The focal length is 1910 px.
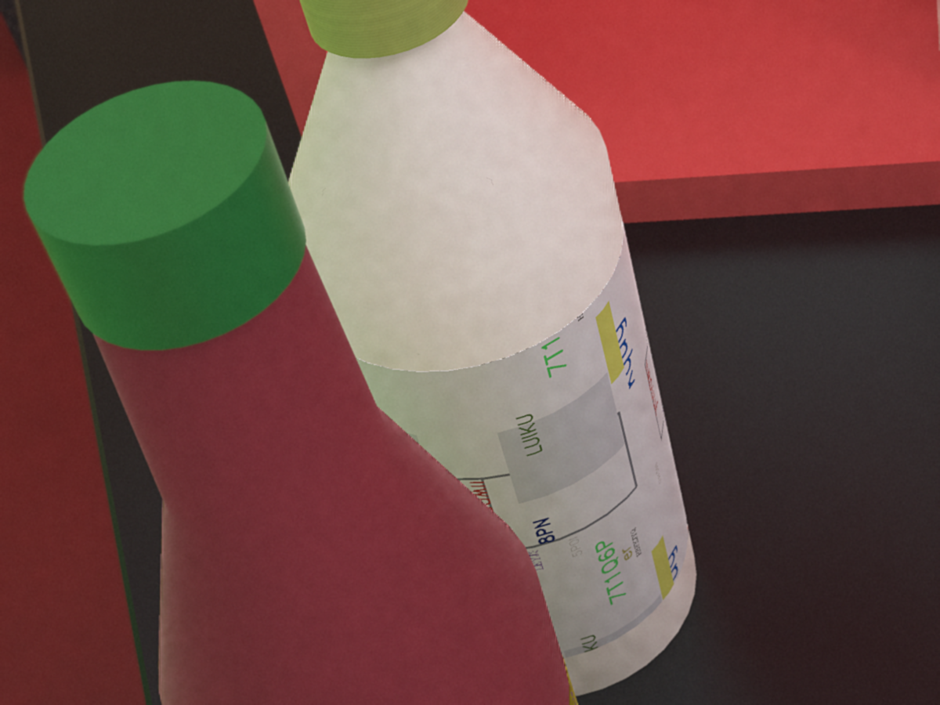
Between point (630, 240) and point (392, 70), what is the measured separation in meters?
0.21

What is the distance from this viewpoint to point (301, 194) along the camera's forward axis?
0.37 meters

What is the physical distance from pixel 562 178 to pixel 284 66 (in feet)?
0.63

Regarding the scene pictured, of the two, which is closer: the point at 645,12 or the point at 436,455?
the point at 436,455

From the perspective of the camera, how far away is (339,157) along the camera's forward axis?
353 mm

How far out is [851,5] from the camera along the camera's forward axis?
0.58 metres

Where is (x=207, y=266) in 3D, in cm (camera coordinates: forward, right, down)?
(22.0, -3.0, -1.0)

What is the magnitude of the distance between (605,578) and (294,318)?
0.646ft

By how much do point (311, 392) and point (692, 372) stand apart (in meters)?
0.28

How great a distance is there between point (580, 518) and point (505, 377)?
4.7 centimetres

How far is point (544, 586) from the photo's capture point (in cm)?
41.2

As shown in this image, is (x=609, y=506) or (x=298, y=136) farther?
(x=298, y=136)

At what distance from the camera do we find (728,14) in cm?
58.8

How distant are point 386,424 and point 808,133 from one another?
0.30m

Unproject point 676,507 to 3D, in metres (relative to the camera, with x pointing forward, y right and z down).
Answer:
(0.433, 0.047, 0.035)

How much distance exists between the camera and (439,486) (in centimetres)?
27.0

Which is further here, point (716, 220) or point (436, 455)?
point (716, 220)

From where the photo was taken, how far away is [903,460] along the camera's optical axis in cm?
46.9

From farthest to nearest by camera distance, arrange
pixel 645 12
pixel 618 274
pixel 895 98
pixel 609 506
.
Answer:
1. pixel 645 12
2. pixel 895 98
3. pixel 609 506
4. pixel 618 274

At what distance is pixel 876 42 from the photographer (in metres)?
0.56

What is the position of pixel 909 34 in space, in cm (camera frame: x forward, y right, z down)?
(56.2, 12.9, -9.4)

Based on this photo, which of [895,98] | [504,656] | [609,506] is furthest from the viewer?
[895,98]

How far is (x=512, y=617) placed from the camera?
276 millimetres
